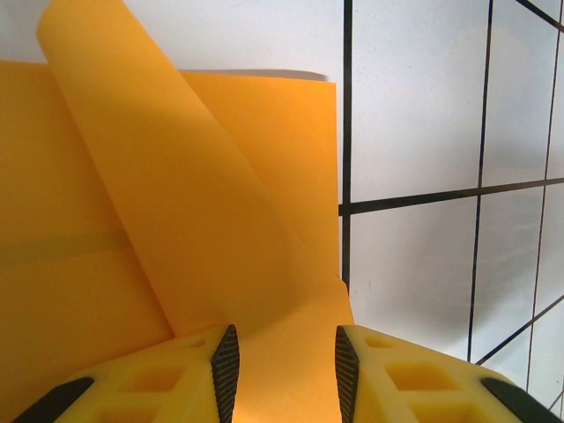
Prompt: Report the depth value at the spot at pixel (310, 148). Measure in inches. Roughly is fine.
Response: Approx. 4 in

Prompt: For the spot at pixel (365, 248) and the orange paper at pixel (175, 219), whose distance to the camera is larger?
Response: The spot at pixel (365, 248)

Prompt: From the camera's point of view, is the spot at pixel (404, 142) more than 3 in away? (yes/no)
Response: Yes

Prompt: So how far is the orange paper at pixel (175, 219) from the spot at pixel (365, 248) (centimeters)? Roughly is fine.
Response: Approx. 7 cm

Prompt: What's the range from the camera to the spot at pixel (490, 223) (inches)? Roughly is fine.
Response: Approx. 7 in

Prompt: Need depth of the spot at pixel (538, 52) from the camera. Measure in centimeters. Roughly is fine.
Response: Approx. 21 cm

